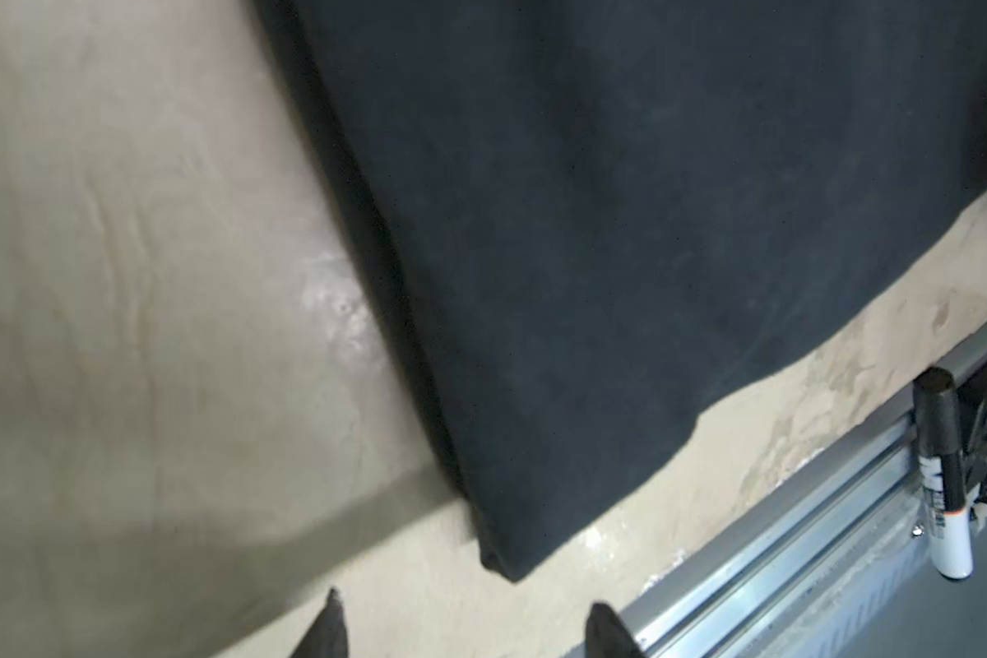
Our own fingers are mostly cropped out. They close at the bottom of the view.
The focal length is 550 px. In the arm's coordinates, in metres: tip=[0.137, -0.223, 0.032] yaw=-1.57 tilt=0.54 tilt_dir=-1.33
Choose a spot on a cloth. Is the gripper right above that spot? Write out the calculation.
Cloth: at (646, 134)
Going straight down, the gripper lands at: (409, 547)
Offset right in the image ≈ 0.044 m
Offset up in the image ≈ 0.074 m
Image right, in the arm's axes = (cos(yaw), sin(yaw)) = (cos(-1.57), sin(-1.57)) = (0.001, -1.000)
Image up, in the arm's axes = (-sin(yaw), cos(yaw)) = (1.000, 0.001)
Move = offset right × image right + offset up × image up = 0.044 × (0.001, -1.000) + 0.074 × (1.000, 0.001) = (0.074, -0.044) m
Goal = tip + move = (0.137, -0.223) + (0.074, -0.044) = (0.211, -0.267) m
Distance to move = √(0.074² + (-0.044)²) = 0.086 m
Lined up (within 0.02 m)? 0.086 ≥ 0.02, so no
